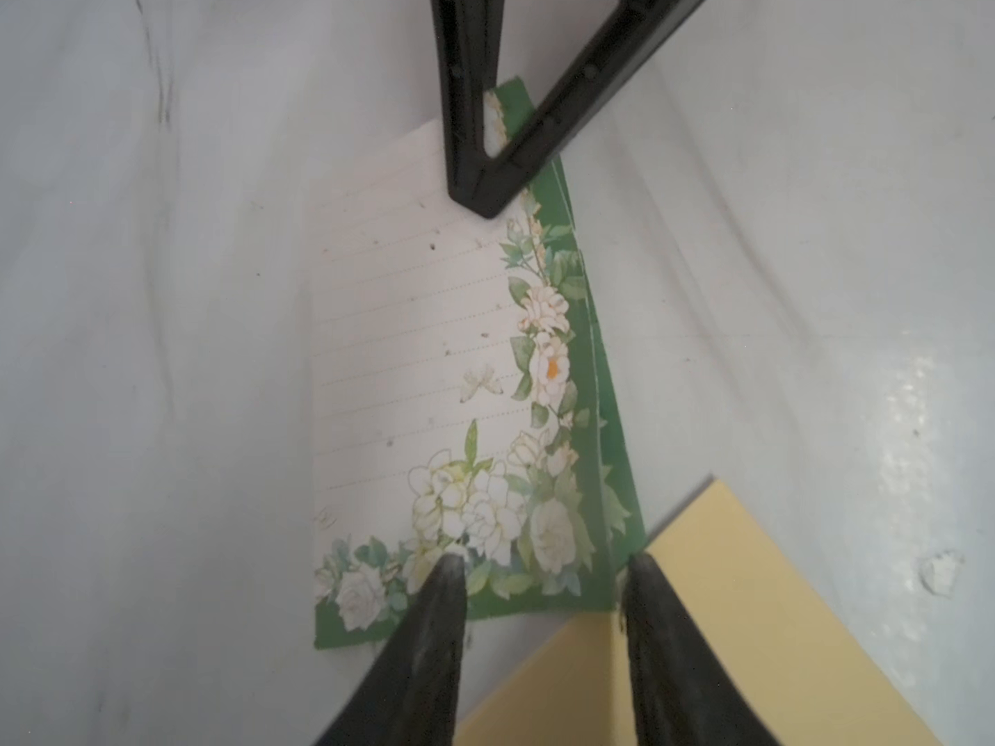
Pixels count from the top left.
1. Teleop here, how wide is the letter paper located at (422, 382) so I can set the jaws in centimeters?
8.5 centimeters
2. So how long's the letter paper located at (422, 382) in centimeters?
13.9 centimeters
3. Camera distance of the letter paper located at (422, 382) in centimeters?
13.3 centimeters
